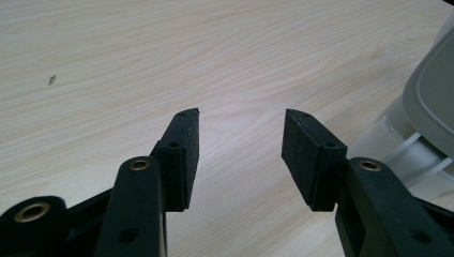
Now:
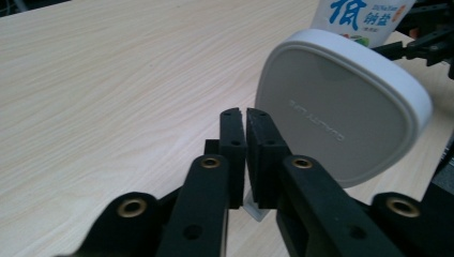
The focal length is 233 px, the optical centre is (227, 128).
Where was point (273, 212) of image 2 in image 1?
hidden
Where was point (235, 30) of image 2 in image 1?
[325, 15]
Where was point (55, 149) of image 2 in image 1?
[146, 99]
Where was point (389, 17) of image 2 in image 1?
out of view
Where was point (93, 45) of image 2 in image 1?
[184, 11]
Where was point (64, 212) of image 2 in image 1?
hidden
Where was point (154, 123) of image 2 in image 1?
[241, 92]
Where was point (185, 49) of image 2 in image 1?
[274, 27]
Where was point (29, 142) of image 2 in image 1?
[124, 89]
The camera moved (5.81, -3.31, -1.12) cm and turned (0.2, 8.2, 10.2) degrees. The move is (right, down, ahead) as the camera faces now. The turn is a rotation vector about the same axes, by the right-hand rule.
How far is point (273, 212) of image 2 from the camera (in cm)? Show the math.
Match in image 1: hidden, so can't triangulate
Depth by eye ≈ 23.0 cm
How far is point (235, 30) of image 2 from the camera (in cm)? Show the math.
Match in image 1: (325, 15)
Lens distortion: small
Corrected for the turn = (325, 15) rotated by (-0.2, -8.2, -10.2) degrees = (268, 9)
Disparity in x = 268 - 235 = 33 px
Pixels from centre = 268 - 227 = 41 px
Depth = (focal length * move right - pixels from centre * move ahead) / disparity = (233 * 5.81 - 41 * (-1.12)) / 33 = (1353.73 - (-45.92)) / 33 = 1399.65 / 33 = 42.4 cm
